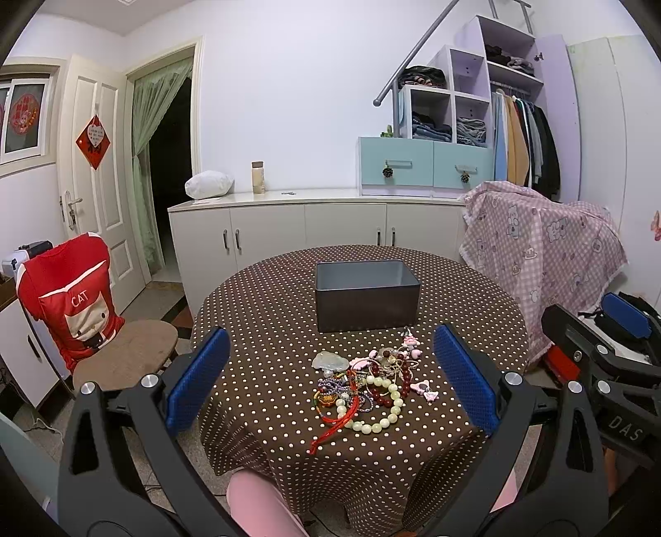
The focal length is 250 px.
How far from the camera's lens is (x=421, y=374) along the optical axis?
0.26 metres

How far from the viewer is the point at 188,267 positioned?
1271 mm

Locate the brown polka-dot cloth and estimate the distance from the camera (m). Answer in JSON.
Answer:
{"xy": [269, 331], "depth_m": 0.340}

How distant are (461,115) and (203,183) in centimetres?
158.3

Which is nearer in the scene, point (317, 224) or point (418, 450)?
point (418, 450)

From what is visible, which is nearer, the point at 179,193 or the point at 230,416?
the point at 230,416

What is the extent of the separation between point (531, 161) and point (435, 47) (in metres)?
0.96

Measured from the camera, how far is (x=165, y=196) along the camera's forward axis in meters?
2.09

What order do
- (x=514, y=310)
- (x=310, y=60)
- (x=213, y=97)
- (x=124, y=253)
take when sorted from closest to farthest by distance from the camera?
(x=514, y=310) < (x=310, y=60) < (x=213, y=97) < (x=124, y=253)

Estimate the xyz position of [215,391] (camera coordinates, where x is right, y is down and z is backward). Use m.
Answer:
(-0.128, 0.149, -0.228)

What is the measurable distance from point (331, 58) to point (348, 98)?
31.3 centimetres

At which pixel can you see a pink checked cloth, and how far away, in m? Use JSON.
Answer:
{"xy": [545, 256], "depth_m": 0.680}

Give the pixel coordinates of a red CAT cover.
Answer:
(70, 306)

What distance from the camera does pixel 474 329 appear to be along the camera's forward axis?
321 millimetres

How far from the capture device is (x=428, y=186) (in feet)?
3.88

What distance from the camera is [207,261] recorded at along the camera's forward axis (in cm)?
125.1

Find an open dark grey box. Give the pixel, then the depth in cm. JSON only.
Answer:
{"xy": [366, 295], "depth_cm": 32.2}

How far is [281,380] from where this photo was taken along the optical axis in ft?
0.83

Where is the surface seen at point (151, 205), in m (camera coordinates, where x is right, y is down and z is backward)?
(-1.756, -0.480, -1.996)

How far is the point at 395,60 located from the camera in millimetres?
1230

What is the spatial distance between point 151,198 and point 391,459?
2750 mm
